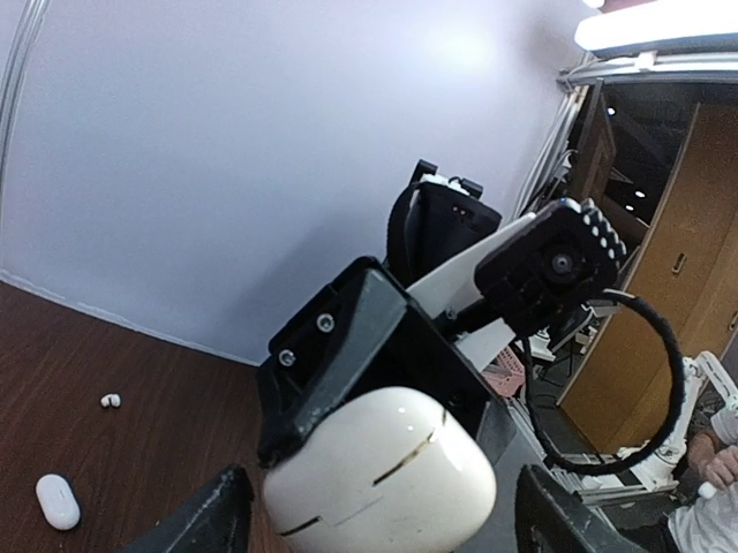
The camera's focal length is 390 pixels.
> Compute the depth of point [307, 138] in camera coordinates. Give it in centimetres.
60.5 cm from the camera.
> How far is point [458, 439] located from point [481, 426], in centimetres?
Approximately 5.8 cm.
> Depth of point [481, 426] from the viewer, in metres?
I'd estimate 0.131 m.
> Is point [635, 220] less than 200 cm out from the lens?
no
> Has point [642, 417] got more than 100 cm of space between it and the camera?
yes
